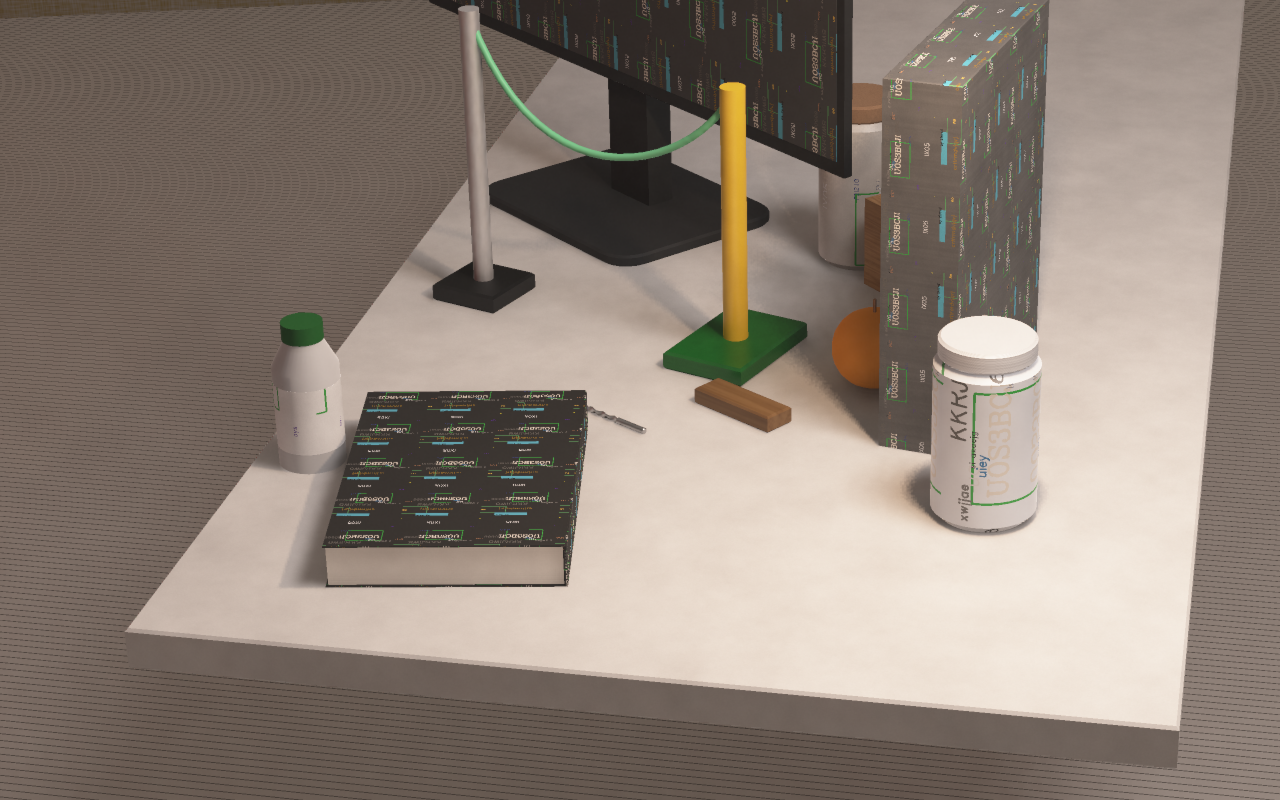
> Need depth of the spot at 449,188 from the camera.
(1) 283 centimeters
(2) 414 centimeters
(2)
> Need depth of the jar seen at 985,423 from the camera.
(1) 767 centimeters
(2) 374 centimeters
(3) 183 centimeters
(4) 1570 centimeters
(3)
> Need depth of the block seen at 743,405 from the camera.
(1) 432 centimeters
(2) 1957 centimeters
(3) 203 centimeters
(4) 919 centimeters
(3)
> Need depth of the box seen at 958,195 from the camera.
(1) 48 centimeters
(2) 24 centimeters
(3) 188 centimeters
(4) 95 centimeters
(3)
